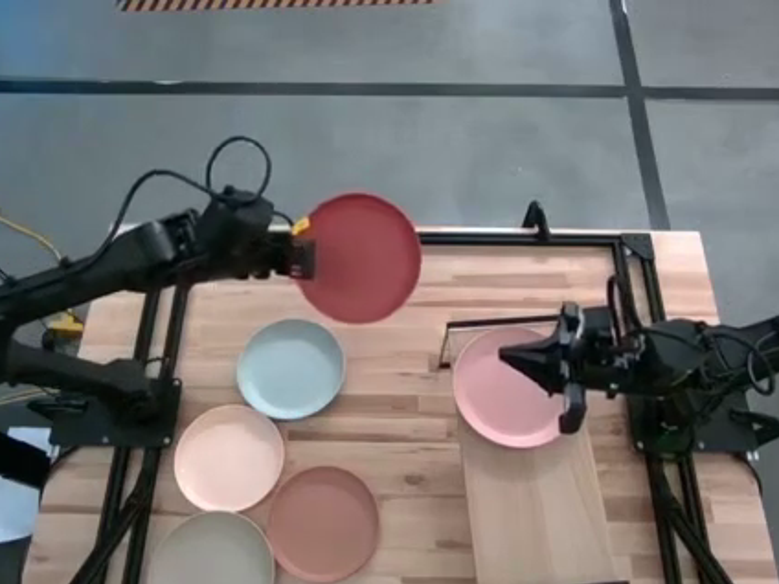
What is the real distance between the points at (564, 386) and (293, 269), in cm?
38.8
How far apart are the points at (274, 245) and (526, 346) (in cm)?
37.6
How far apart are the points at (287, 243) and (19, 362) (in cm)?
36.8
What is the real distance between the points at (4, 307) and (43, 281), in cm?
4.8
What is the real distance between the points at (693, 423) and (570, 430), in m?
0.359
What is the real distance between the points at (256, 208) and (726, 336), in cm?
59.2
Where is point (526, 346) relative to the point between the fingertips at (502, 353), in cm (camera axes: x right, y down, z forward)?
2.9, -0.9, -0.4
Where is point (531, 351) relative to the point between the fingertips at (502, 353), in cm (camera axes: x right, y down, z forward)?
3.5, -0.2, -0.4
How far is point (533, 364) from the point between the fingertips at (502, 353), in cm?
4.0
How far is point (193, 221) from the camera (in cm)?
72.1
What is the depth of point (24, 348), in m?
0.758
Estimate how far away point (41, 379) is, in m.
0.781
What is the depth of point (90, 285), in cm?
67.3
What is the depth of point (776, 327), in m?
0.705
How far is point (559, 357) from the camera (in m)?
0.690
